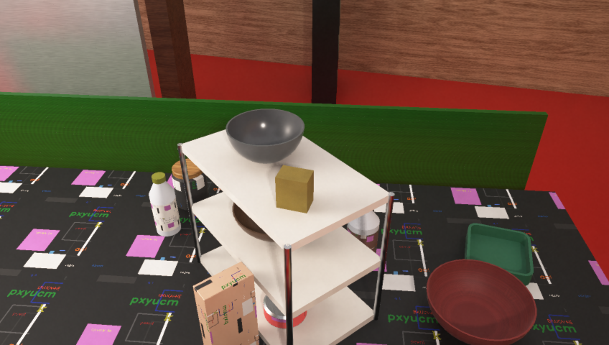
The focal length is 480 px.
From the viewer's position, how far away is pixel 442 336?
91.3cm

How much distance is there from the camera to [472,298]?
3.223ft

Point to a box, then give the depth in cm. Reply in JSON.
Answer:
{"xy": [228, 307], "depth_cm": 79.2}

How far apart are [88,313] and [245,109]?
0.741 metres

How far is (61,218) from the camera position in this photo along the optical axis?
120.4cm

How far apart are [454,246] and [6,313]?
97.0 cm

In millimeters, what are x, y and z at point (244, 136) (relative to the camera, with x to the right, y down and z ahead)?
(-112, -67, 893)

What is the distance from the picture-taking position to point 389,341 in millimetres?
905

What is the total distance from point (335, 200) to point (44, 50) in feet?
4.746

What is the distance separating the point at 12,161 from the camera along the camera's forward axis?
165.2 centimetres

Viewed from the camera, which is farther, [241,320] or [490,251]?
[490,251]

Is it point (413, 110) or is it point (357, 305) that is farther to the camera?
point (413, 110)

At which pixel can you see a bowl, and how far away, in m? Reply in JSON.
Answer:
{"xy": [265, 133], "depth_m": 0.911}

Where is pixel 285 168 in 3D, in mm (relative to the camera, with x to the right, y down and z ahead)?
(-29, -6, 738)

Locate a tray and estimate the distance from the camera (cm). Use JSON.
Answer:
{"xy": [500, 249], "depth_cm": 110.8}

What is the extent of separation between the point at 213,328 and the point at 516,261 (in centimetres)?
69.2

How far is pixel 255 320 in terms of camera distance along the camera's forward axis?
33.69 inches

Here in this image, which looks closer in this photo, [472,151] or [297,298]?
[297,298]

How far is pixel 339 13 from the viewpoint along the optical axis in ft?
9.207

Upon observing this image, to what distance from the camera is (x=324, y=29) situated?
9.407 ft
